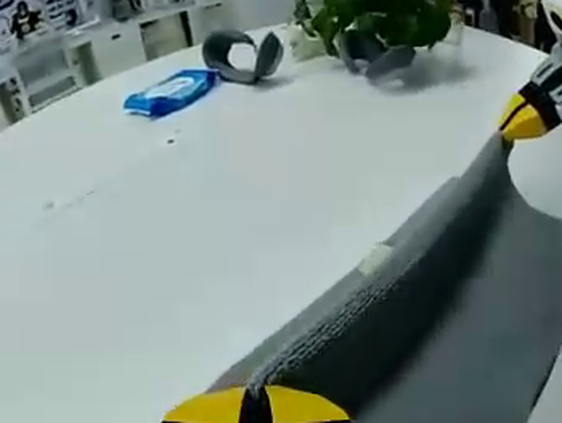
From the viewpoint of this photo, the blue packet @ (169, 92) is 583 mm away.
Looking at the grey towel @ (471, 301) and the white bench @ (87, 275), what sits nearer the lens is the grey towel.
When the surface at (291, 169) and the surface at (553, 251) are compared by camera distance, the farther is the surface at (291, 169).
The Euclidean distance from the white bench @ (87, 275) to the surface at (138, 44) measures 2681 mm.
